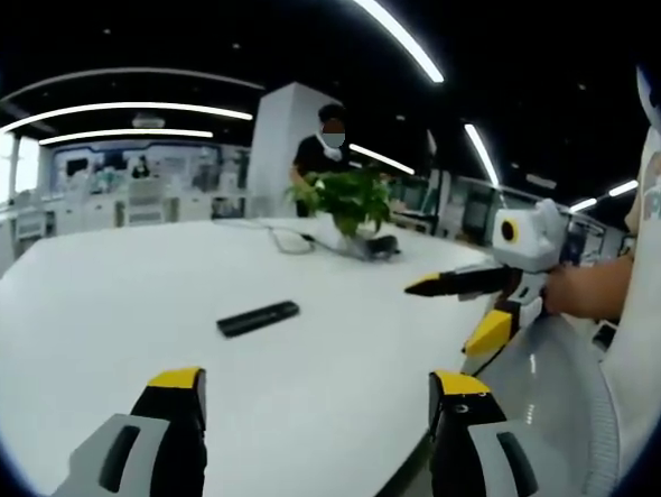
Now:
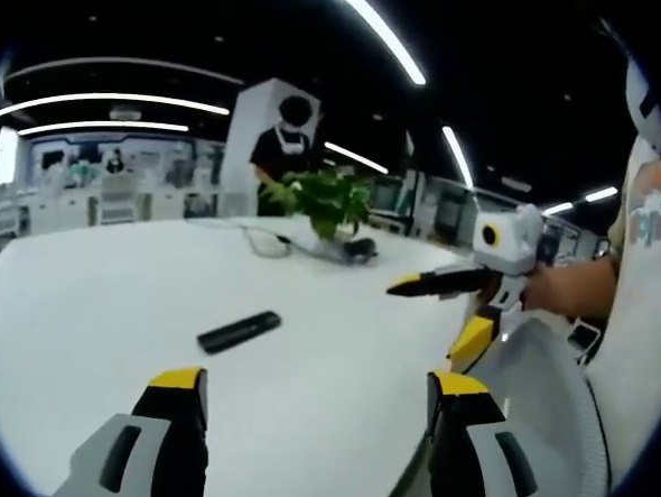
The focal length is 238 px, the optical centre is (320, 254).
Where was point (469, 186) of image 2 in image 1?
[496, 185]
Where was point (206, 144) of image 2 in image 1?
[232, 149]
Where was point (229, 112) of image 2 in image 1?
[252, 117]
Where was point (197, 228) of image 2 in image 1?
[223, 228]
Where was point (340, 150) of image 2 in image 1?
[364, 152]
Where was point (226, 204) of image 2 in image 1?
[254, 207]
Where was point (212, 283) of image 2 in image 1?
[235, 277]
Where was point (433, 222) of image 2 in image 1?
[460, 223]
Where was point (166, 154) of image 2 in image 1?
[192, 159]
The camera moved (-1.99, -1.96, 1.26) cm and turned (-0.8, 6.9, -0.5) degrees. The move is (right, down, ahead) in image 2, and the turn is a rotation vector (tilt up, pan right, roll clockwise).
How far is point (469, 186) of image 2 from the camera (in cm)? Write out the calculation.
Match in image 1: (496, 185)
Lens distortion: too large to triangulate
Depth ≈ 343.1 cm
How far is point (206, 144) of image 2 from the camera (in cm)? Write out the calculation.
Match in image 1: (232, 149)
Lens distortion: too large to triangulate
Depth ≈ 321.9 cm
